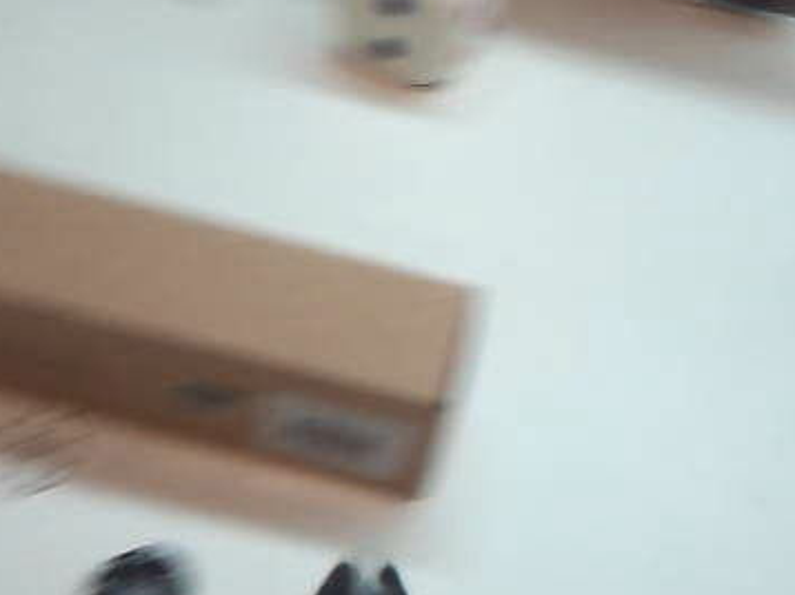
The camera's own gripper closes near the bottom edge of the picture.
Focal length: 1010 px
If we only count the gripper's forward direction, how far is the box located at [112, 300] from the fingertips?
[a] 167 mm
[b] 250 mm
b
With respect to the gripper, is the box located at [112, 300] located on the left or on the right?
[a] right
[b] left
b
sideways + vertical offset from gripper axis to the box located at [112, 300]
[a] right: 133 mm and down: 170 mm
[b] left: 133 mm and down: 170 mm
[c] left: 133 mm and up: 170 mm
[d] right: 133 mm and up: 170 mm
b
